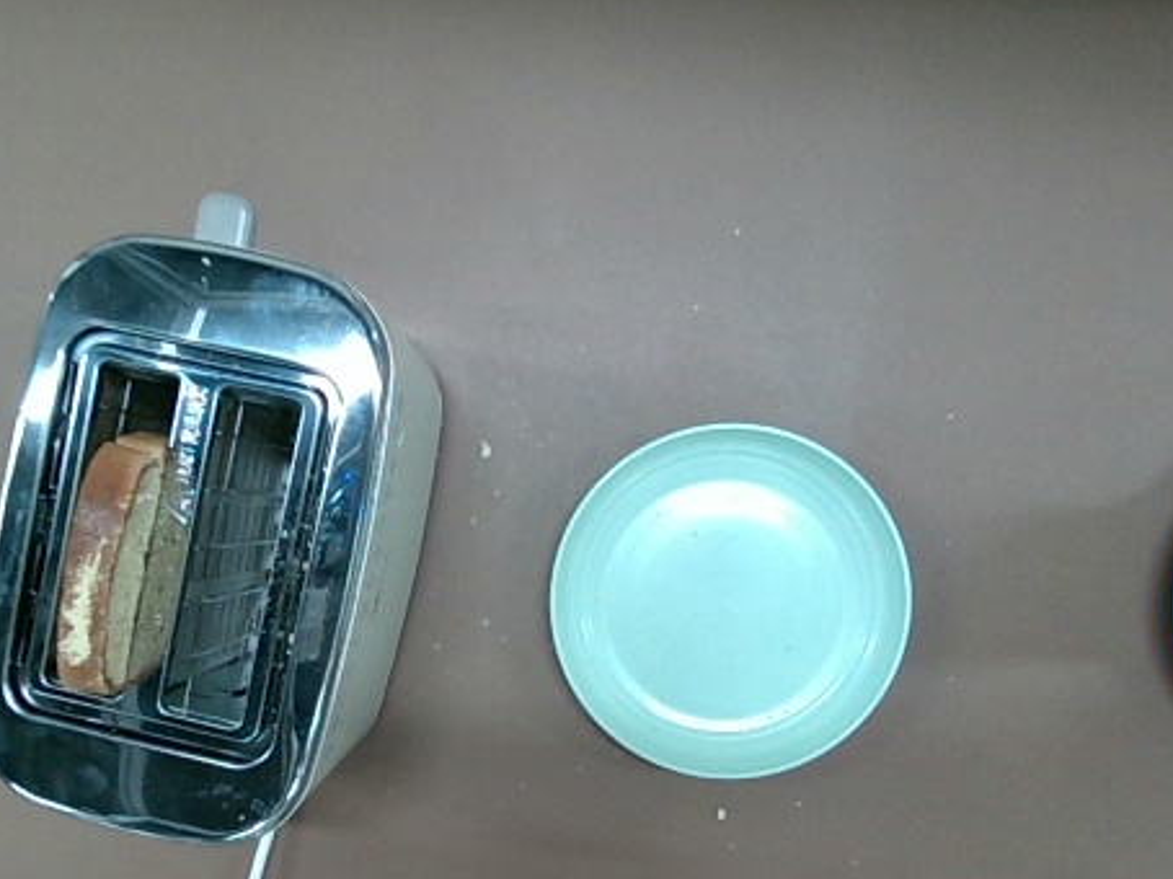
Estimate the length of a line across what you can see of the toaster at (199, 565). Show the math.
Actual size ≈ 24.6 cm
Edge pixels: (139, 833), (270, 256)
Apparent size = sqrt((270 - 139)^2 + (833 - 256)^2) = 592 px
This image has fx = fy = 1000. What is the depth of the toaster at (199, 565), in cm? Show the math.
Depth = focal length * actual size / apparent size = 1000 * 24.6 / 592 = 41.6 cm
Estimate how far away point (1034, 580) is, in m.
0.567
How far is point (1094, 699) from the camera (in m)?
0.569
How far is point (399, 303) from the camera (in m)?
0.580
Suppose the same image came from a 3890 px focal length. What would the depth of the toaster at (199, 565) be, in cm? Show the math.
Depth = focal length * actual size / apparent size = 3890 * 24.6 / 592 = 161.6 cm
